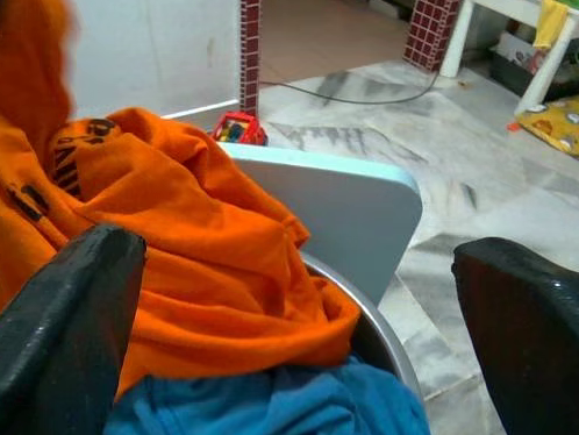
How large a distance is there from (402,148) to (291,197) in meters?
1.181

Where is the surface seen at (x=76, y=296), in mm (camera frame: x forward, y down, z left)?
(68, 12, 32)

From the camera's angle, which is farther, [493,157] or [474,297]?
[493,157]

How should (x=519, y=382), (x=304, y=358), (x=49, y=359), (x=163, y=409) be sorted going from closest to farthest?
1. (x=49, y=359)
2. (x=519, y=382)
3. (x=163, y=409)
4. (x=304, y=358)

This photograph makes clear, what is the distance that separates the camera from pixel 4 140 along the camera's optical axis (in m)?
0.232

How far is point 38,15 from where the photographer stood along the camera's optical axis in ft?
0.757

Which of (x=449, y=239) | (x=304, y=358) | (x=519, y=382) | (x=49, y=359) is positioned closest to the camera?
(x=49, y=359)

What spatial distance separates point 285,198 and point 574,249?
110.4 cm

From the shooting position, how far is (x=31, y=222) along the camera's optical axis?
0.724ft

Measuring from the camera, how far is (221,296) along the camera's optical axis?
0.253 m

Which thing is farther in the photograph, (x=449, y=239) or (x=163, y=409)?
(x=449, y=239)

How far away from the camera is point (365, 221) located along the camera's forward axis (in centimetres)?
42.7

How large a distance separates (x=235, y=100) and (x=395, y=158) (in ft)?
1.768

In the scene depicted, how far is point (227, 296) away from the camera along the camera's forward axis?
0.834 ft

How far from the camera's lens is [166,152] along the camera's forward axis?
0.871 ft

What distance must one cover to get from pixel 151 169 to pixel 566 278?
20.9cm

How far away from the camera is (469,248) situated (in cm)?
10.3

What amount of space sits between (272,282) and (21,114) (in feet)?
0.551

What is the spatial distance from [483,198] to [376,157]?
0.328 metres

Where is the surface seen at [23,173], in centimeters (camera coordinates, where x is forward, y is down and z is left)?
(22.8, -2.2, 13.3)

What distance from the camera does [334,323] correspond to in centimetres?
29.2

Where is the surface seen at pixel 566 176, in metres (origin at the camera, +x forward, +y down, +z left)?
(1.469, -0.123, -0.830)

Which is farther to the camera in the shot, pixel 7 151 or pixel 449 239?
pixel 449 239
